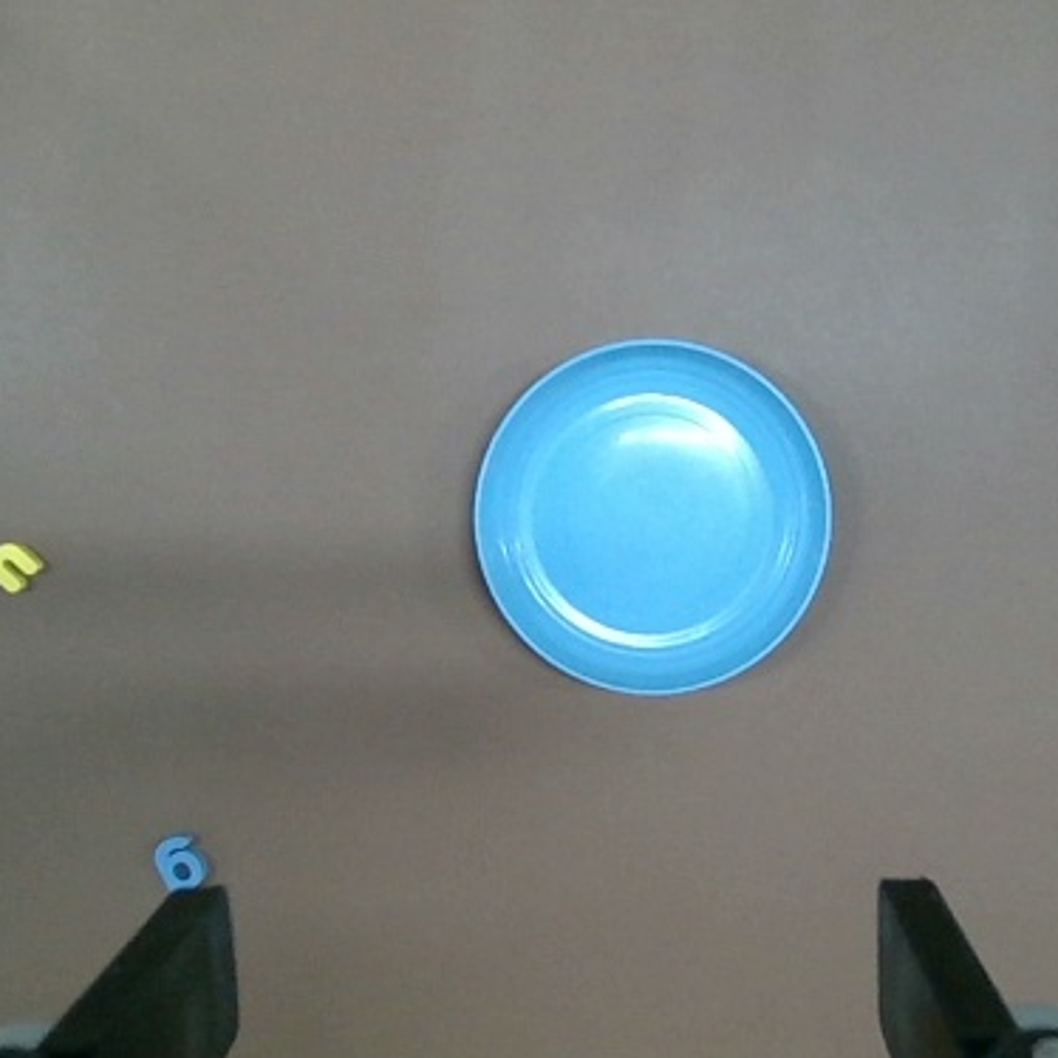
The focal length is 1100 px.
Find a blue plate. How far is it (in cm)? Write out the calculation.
Location: (654, 496)
Edge pixels: (476, 517), (830, 517)
Apparent size = 830 − 476 = 354 px
Real size ≈ 19.6 cm
Depth = focal length × real size ÷ apparent size = 1100 × 19.6 ÷ 354 = 60.9 cm
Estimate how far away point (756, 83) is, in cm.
61.2
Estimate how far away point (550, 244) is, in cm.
61.7
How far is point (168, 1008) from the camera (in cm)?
12.6
